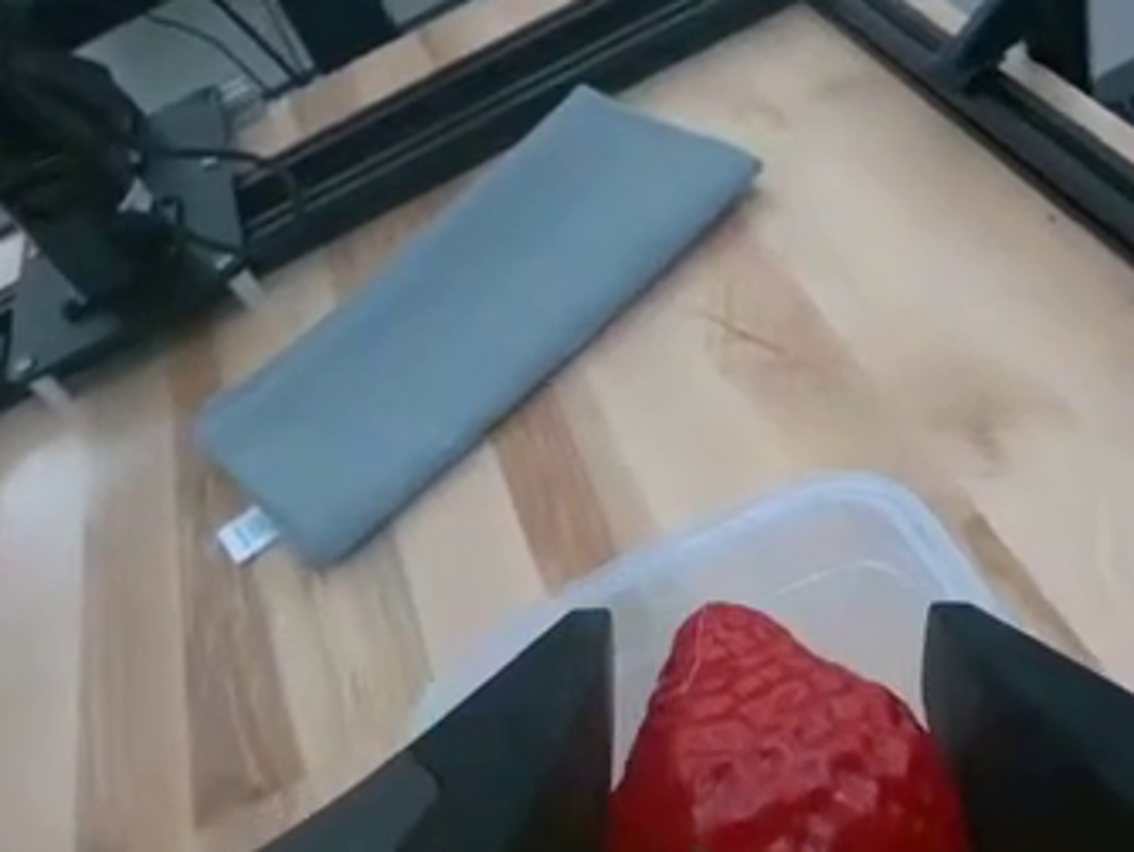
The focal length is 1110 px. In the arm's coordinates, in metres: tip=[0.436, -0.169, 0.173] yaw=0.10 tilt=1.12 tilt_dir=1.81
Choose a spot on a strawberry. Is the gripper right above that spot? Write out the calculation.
Strawberry: pixel (785, 785)
Where the gripper would land: (774, 644)
Gap right in the image: about 0.002 m
Gap up in the image: about -0.021 m
Image right, in the arm's axes = (cos(yaw), sin(yaw)) = (cos(0.10), sin(0.10)) = (0.995, 0.100)
Image up, in the arm's axes = (-sin(yaw), cos(yaw)) = (-0.100, 0.995)
Move = gap right * image right + gap up * image up = 0.002 * (0.995, 0.100) + (-0.021) * (-0.100, 0.995) = (0.004, -0.021) m
New position = tip + move = (0.436, -0.169) + (0.004, -0.021) = (0.440, -0.190) m
Length of the move = sqrt(0.004^2 + (-0.021)^2) = 0.021 m
Lined up (within 0.02 m)? 0.021 >= 0.02, so no
